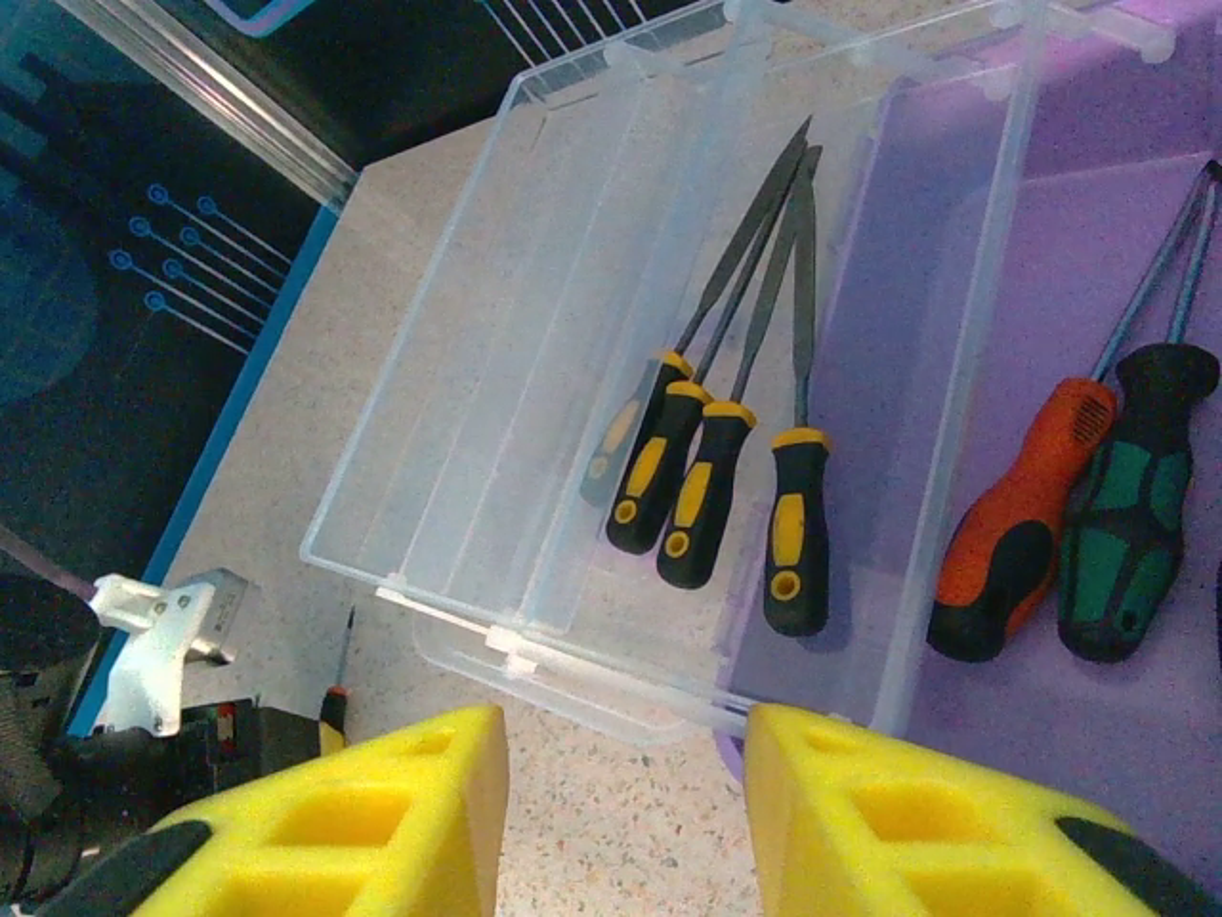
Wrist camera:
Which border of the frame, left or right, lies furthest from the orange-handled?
left
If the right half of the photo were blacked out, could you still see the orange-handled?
no
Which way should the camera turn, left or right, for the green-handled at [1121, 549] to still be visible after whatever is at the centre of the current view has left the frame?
right
